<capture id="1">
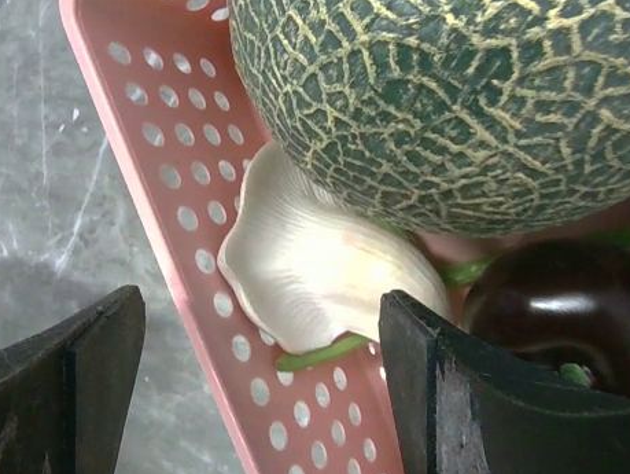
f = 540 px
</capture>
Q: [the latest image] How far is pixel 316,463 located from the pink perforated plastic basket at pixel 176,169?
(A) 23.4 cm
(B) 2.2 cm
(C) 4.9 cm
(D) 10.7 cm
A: D
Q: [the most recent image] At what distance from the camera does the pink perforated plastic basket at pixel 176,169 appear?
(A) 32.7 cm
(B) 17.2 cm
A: B
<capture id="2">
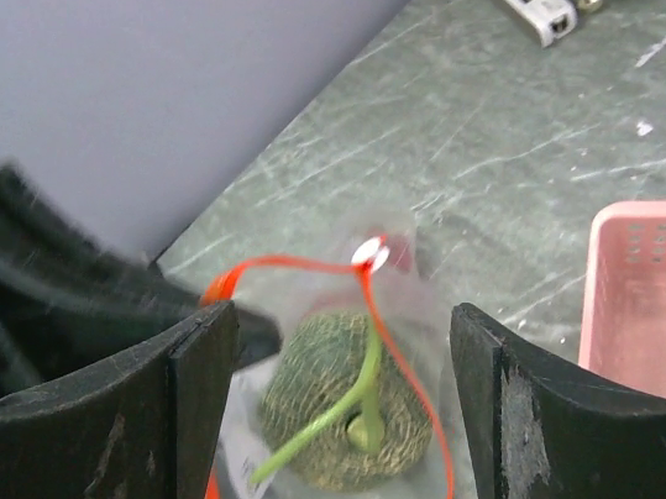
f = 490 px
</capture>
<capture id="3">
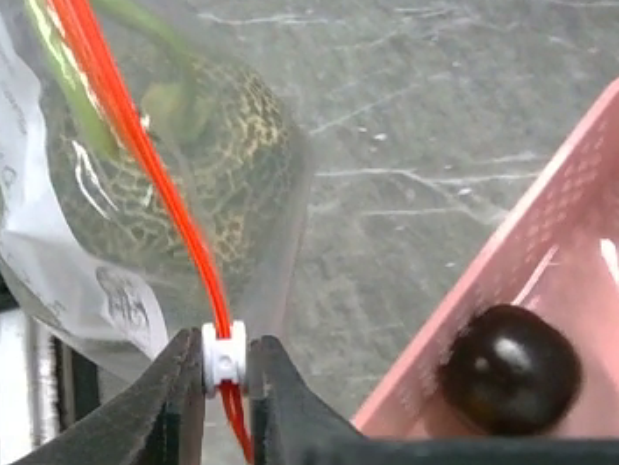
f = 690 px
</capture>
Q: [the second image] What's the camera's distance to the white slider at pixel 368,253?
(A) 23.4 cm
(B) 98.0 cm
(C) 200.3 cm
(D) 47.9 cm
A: A
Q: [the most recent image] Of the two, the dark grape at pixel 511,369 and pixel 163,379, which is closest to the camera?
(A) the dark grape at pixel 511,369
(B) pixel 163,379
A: B
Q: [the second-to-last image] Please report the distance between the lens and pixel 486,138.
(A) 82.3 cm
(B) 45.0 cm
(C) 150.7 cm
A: B
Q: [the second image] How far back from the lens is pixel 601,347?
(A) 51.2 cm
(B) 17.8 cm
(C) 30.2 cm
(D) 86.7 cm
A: C
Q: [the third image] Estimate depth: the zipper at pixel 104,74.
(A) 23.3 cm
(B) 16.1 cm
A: B
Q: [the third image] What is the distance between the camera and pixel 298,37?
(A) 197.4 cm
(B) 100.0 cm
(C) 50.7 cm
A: C
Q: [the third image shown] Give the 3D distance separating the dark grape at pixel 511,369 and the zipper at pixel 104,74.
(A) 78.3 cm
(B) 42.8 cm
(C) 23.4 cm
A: C
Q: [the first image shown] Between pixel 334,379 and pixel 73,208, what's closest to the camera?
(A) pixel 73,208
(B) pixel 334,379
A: B
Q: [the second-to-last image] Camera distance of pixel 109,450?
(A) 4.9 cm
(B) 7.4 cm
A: B
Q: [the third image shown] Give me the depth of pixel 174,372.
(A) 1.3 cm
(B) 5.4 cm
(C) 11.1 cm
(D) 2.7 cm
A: C
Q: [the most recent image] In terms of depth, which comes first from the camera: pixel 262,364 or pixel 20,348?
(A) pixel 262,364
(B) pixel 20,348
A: A
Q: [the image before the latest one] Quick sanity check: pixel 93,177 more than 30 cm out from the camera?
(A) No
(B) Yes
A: B
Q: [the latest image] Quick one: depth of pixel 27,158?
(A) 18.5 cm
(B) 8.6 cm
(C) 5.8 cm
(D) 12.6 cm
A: A
